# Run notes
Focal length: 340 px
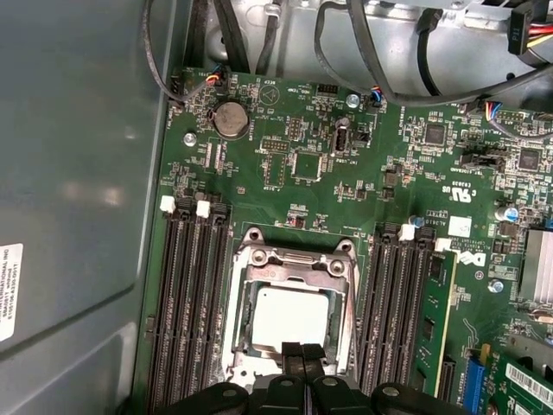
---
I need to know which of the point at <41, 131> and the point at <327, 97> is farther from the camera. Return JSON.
{"answer": "point at <327, 97>"}
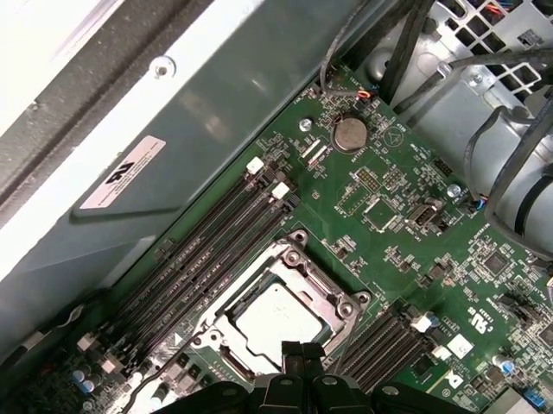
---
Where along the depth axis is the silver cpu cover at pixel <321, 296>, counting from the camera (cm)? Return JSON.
{"answer_cm": 20.9}
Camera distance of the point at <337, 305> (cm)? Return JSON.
{"answer_cm": 21.2}
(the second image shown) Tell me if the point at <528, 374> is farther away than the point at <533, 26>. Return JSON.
{"answer": true}
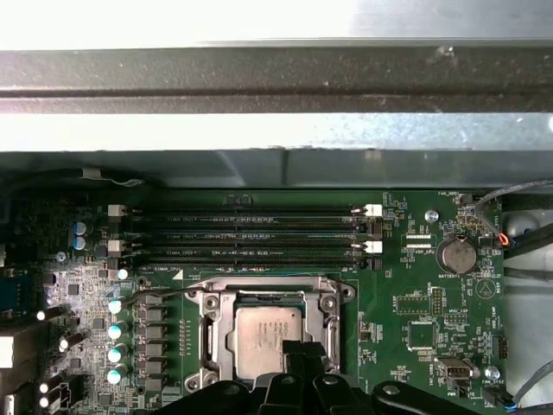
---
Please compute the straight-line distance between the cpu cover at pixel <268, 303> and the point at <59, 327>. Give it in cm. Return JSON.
{"answer_cm": 13.1}
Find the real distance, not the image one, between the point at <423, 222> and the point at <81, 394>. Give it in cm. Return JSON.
{"answer_cm": 23.5}
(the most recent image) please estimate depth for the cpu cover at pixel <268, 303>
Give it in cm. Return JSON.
{"answer_cm": 20.5}
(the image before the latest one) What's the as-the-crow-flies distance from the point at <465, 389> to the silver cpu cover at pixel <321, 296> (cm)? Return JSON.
{"answer_cm": 11.3}
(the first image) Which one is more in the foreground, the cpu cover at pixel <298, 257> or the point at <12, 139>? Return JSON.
{"answer": "point at <12, 139>"}
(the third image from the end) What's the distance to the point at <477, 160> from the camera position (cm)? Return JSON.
{"answer_cm": 19.6}
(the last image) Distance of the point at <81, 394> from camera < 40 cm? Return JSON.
{"answer": true}
